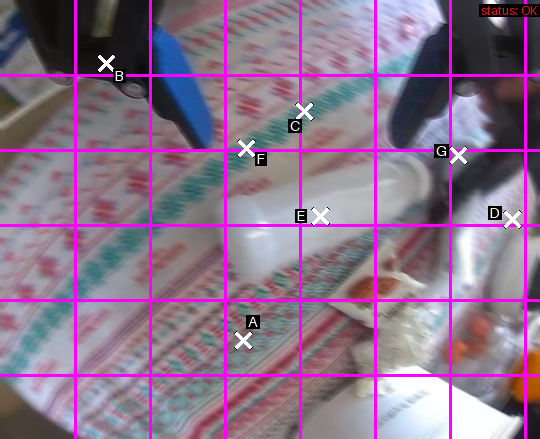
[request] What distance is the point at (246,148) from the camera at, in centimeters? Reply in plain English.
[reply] Depth: 18.0 centimetres.
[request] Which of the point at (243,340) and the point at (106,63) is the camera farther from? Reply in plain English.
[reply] The point at (243,340).
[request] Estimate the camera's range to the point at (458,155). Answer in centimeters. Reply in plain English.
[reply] Roughly 23.5 centimetres from the viewpoint.
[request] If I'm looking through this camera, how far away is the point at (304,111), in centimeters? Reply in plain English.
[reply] I'd say 19.1 centimetres.
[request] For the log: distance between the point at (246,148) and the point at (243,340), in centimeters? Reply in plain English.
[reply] I get 14.1 centimetres.
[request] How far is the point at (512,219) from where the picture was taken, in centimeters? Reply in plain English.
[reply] It's about 36.2 centimetres away.
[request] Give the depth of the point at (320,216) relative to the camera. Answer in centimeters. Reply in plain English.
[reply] Somewhere near 16.2 centimetres.
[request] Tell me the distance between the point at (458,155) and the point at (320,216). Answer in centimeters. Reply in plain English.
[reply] ~18.6 centimetres
